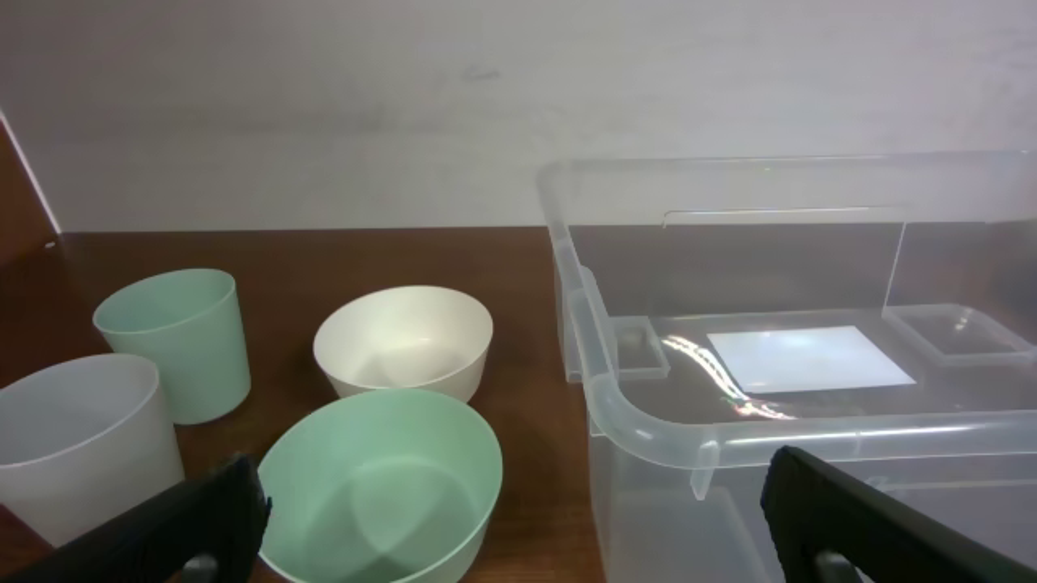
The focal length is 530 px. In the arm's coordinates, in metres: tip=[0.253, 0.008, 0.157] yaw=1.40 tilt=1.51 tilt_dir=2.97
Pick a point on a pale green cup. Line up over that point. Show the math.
Pale green cup: pixel (379, 475)
Where the gripper would land: below the picture
Gap right in the picture ≈ -0.083 m
Gap up in the picture ≈ 0.145 m
Picture right, in the arm's axes = (cos(yaw), sin(yaw)) = (cos(1.40), sin(1.40)) = (0.170, 0.985)
Picture up, in the arm's axes = (-sin(yaw), cos(yaw)) = (-0.985, 0.170)
Move = gap right * picture right + gap up * picture up = -0.083 * (0.170, 0.985) + 0.145 * (-0.985, 0.170) = (-0.157, -0.057) m
New position = tip + move = (0.253, 0.008) + (-0.157, -0.057) = (0.096, -0.049) m
Distance to move = sqrt((-0.157)^2 + (-0.057)^2) = 0.167 m
Lined up already (within 0.02 m)? 0.167 >= 0.02, so no
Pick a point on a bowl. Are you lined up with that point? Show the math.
Bowl: pixel (405, 339)
Where the gripper would land: below the picture
Gap right in the picture ≈ -0.090 m
Gap up in the picture ≈ 0.267 m
Picture right, in the arm's axes = (cos(yaw), sin(yaw)) = (cos(1.40), sin(1.40)) = (0.170, 0.985)
Picture up, in the arm's axes = (-sin(yaw), cos(yaw)) = (-0.985, 0.170)
Move = gap right * picture right + gap up * picture up = -0.090 * (0.170, 0.985) + 0.267 * (-0.985, 0.170) = (-0.278, -0.043) m
New position = tip + move = (0.253, 0.008) + (-0.278, -0.043) = (-0.025, -0.035) m
Distance to move = sqrt((-0.278)^2 + (-0.043)^2) = 0.281 m
Lined up (within 0.02 m)? 0.281 >= 0.02, so no
